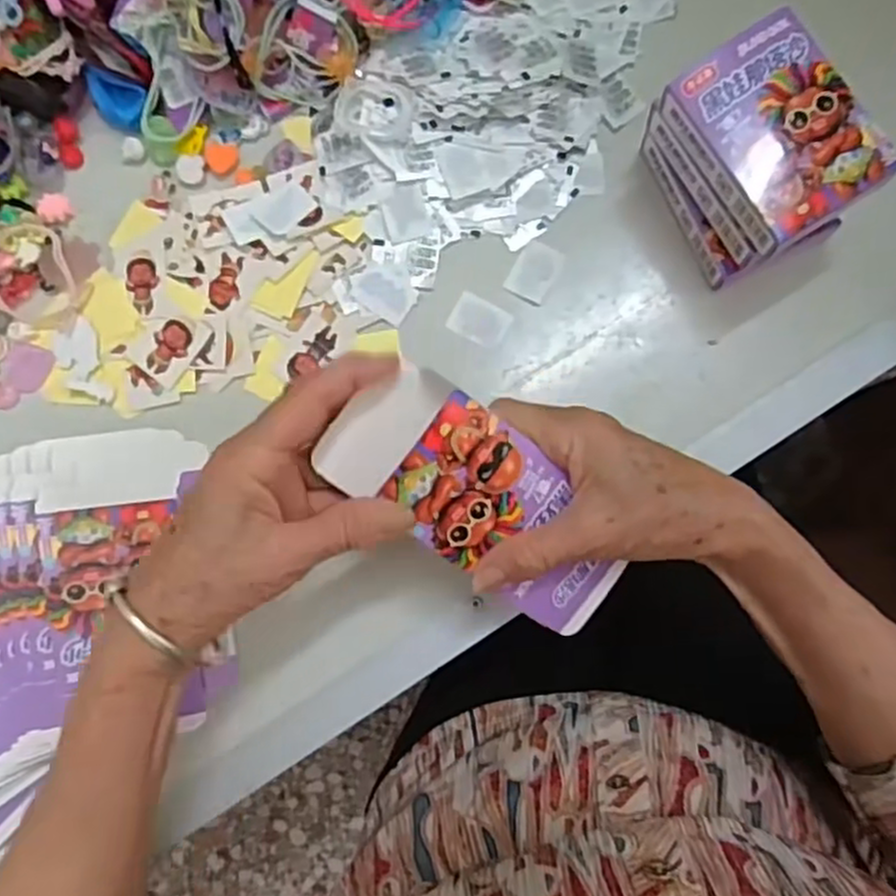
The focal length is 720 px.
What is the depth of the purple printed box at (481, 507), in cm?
32.4
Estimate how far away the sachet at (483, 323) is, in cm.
39.4
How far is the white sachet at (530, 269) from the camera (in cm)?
39.6
